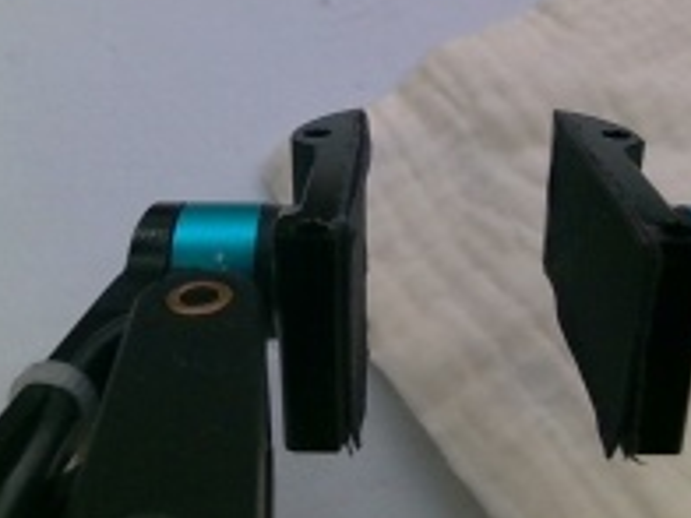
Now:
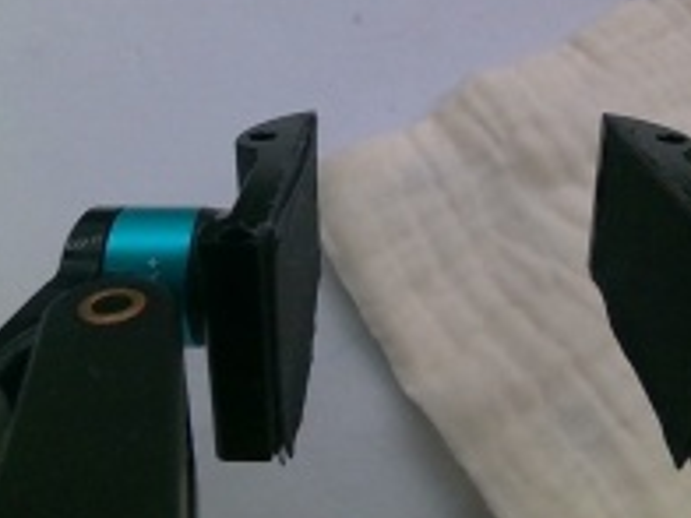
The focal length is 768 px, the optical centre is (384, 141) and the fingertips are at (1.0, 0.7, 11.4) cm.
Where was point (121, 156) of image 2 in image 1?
[95, 150]
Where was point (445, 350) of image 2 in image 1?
[408, 315]
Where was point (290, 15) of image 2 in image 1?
[260, 4]
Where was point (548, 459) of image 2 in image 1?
[507, 415]
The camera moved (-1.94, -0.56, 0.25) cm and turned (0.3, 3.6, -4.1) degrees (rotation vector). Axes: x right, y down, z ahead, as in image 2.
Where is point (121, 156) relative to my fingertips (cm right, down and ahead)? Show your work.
Same point in image 1: (95, 150)
Lens distortion: small
Without the rotation = (95, 150) rotated by (-0.3, -3.6, 4.1) degrees = (38, 131)
Shift in x = 38 - 121 = -83 px
Pixels from centre = 38 - 384 = -346 px
Depth = (focal length * move right - pixels from centre * move ahead) / shift = (768 * (-1.94) - (-346) * 0.25) / (-83) = (-1489.92 - (-86.5)) / (-83) = -1403.42 / (-83) = 16.9 cm
Right of the camera = (x - centre x) * depth / focal length = (121 - 384) * 16.9 / 768 = -5.8 cm
Down from the camera = (y - centre y) * depth / focal length = (156 - 141) * 16.9 / 768 = 0.3 cm
From the fingertips = (right, down, depth) - fingertips = (-5.8, 0.3, 16.9) - (1.0, 0.7, 11.4) = (-6.8, -0.4, 5.5) cm
Between the fingers? no
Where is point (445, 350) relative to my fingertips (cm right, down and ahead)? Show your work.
Same point in image 1: (408, 315)
Lens distortion: small
Without the rotation = (408, 315) rotated by (-0.3, -3.6, 4.1) degrees = (347, 319)
Shift in x = 347 - 445 = -98 px
Pixels from centre = 347 - 384 = -37 px
Depth = (focal length * move right - pixels from centre * move ahead) / shift = (768 * (-1.94) - (-37) * 0.25) / (-98) = (-1489.92 - (-9.25)) / (-98) = -1480.67 / (-98) = 15.1 cm
Right of the camera = (x - centre x) * depth / focal length = (445 - 384) * 15.1 / 768 = 1.2 cm
Down from the camera = (y - centre y) * depth / focal length = (350 - 141) * 15.1 / 768 = 4.1 cm
From the fingertips = (right, down, depth) - fingertips = (1.2, 4.1, 15.1) - (1.0, 0.7, 11.4) = (0.2, 3.4, 3.7) cm
Between the fingers? no
